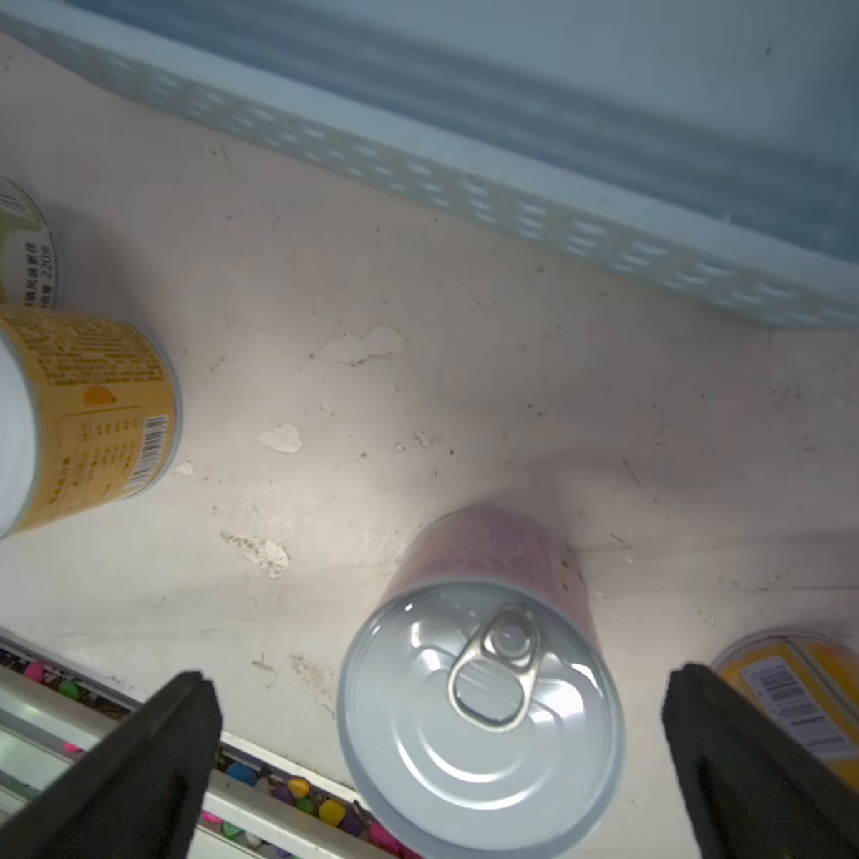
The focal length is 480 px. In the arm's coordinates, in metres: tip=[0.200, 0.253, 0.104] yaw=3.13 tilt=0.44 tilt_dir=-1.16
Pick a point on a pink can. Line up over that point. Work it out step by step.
Pink can: pixel (479, 705)
Where the gripper would land: (461, 621)
Error right in the image ≈ 0.005 m
Error up in the image ≈ -0.022 m
Image right, in the arm's axes = (cos(yaw), sin(yaw)) = (cos(3.13), sin(3.13)) = (-1.000, 0.012)
Image up, in the arm's axes = (-sin(yaw), cos(yaw)) = (-0.012, -1.000)
Move = error right × image right + error up × image up = 0.005 × (-1.000, 0.012) + (-0.022) × (-0.012, -1.000) = (-0.005, 0.022) m
Goal = tip + move = (0.200, 0.253) + (-0.005, 0.022) = (0.195, 0.275) m
Length of the move = √((-0.005)² + 0.022²) = 0.023 m
Lined up before moving (within 0.02 m)? 0.023 ≥ 0.02, so no
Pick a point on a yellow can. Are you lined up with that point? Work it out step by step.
Yellow can: pixel (8, 416)
Where the gripper would land: (461, 621)
Error right in the image ≈ -0.135 m
Error up in the image ≈ 0.046 m
Image right, in the arm's axes = (cos(yaw), sin(yaw)) = (cos(3.13), sin(3.13)) = (-1.000, 0.012)
Image up, in the arm's axes = (-sin(yaw), cos(yaw)) = (-0.012, -1.000)
Move = error right × image right + error up × image up = -0.135 × (-1.000, 0.012) + 0.046 × (-0.012, -1.000) = (0.134, -0.048) m
Goal = tip + move = (0.200, 0.253) + (0.134, -0.048) = (0.334, 0.205) m
Length of the move = √(0.134² + (-0.048)²) = 0.142 m
Lined up (within 0.02 m)? 0.142 ≥ 0.02, so no
